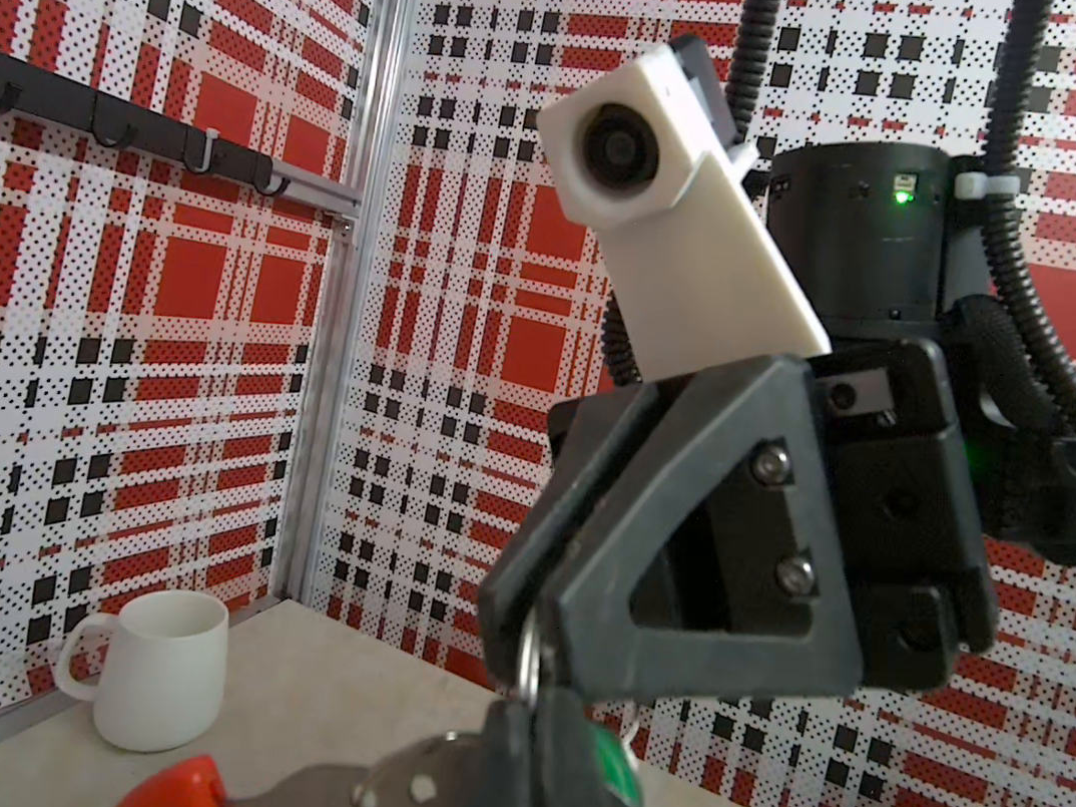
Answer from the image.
The white mug has a width of 15 cm.
